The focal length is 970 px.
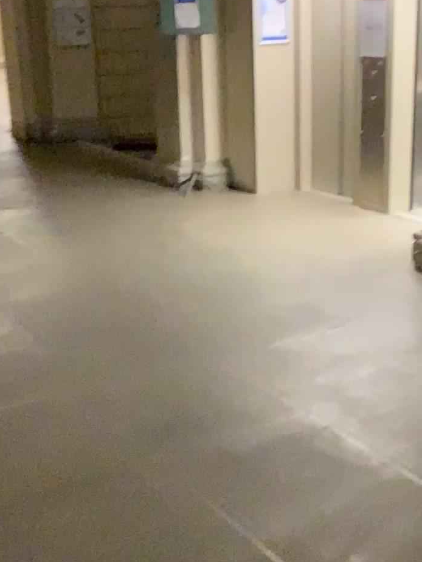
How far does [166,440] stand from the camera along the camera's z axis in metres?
3.96

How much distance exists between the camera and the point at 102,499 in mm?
3504

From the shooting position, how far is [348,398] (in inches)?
169

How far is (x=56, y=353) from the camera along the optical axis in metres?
4.95

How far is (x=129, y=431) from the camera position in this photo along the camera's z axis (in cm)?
406

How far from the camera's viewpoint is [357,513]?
333 cm

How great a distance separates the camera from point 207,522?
332 centimetres
